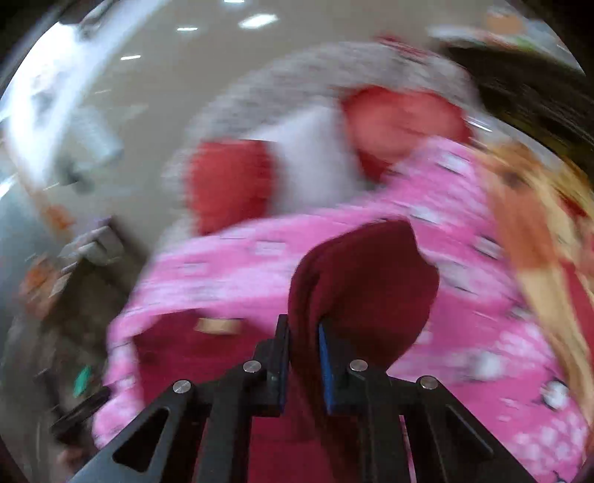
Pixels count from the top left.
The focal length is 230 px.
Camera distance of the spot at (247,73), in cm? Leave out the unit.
74.5
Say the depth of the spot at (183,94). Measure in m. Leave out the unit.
0.806
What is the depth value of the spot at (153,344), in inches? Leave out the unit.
12.7
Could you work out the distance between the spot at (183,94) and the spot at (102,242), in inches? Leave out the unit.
47.3
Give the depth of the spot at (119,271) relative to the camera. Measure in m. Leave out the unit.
1.810
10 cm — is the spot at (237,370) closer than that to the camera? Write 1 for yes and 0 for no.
1
